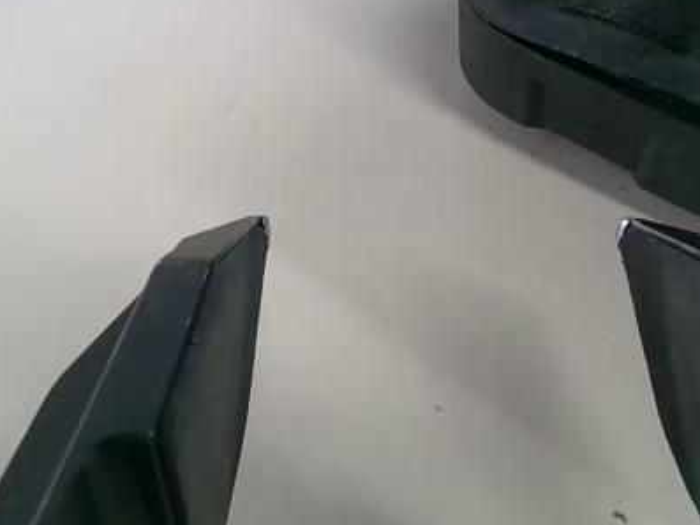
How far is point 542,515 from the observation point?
10.3cm

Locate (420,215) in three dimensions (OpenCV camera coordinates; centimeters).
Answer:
(1.4, -0.9, 13.8)

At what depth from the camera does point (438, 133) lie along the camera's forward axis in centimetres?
15.1

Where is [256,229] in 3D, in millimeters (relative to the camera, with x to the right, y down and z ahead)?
(-13, -5, 98)

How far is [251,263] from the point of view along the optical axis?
94mm

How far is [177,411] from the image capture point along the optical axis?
64mm

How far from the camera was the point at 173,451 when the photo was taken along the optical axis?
0.063 meters

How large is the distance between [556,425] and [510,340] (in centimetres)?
1.7

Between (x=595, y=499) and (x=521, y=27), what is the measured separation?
8.7 cm

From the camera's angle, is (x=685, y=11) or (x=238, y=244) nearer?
(x=238, y=244)

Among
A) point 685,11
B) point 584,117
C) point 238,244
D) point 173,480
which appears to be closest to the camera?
point 173,480

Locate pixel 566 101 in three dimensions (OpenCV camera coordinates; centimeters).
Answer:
(4.5, -3.4, 14.0)

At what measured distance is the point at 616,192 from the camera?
0.457ft

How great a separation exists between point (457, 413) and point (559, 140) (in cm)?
6.9

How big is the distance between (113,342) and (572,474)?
0.071m

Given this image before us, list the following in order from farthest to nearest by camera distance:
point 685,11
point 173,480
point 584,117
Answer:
point 584,117 → point 685,11 → point 173,480

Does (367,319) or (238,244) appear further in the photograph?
(367,319)

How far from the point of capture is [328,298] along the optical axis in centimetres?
12.8

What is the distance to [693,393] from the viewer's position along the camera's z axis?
0.078 meters

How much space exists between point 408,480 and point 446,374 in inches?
0.75

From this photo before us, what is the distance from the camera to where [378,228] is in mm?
137

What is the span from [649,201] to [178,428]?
108 mm
